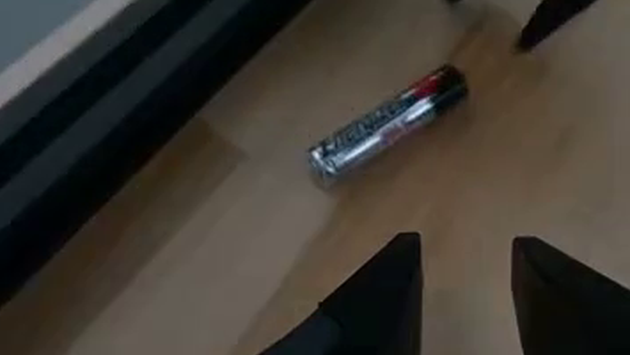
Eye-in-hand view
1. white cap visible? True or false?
False.
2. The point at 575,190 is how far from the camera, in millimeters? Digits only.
132
